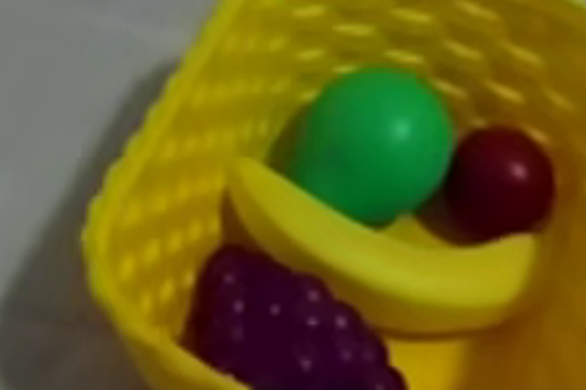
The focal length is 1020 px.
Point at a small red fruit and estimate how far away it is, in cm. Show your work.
Pixel: (500, 168)
Edges: (499, 126), (499, 234)
Apparent size = 234 - 126 = 108 px
True size: about 4.8 cm
Distance = focal length * true size / apparent size = 1020 * 4.8 / 108 = 45.3 cm
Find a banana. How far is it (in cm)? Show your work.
Pixel: (422, 289)
Edges: (243, 224), (516, 297)
Apparent size = sqrt((516 - 243)^2 + (297 - 224)^2) = 283 px
True size: about 11.8 cm
Distance = focal length * true size / apparent size = 1020 * 11.8 / 283 = 42.5 cm
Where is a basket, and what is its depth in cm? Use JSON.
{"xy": [344, 1], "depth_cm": 44.6}
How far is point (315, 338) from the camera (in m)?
0.362
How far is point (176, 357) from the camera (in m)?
0.291
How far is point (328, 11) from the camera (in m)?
0.447
